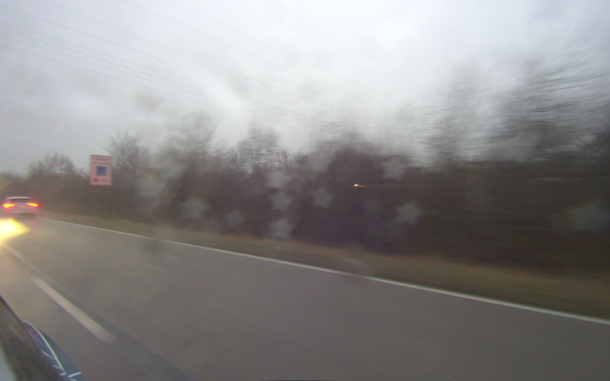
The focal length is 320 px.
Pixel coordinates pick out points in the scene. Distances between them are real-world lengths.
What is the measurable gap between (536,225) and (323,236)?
6.63m

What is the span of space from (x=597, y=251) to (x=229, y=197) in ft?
46.3

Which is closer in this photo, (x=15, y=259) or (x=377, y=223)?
(x=15, y=259)

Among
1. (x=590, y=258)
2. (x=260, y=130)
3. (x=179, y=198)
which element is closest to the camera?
(x=590, y=258)

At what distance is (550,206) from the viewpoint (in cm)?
777

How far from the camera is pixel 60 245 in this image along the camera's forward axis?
10204mm

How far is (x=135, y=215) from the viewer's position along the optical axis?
79.4ft

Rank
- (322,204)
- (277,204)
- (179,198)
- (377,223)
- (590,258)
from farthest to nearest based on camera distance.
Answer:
(179,198)
(277,204)
(322,204)
(377,223)
(590,258)

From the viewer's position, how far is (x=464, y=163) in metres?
11.3

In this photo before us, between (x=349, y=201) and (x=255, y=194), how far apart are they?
17.7 ft

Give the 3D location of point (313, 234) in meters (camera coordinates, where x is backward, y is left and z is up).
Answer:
(-12.44, -0.51, -1.72)

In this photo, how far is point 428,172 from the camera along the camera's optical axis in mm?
10066

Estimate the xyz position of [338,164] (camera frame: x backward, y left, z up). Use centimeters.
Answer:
(-1375, -166, 104)

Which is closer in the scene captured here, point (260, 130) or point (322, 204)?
point (322, 204)

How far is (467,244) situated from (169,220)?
53.7 ft

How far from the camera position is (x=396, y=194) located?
1138 cm

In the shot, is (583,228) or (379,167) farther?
(379,167)

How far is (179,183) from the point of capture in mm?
19471

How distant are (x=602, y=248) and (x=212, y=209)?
577 inches

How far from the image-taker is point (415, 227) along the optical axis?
964cm

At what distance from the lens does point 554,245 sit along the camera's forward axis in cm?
748

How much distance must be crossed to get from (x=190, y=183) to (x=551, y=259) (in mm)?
17971

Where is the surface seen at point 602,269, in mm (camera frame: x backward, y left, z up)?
(-6872, -6554, -1694)
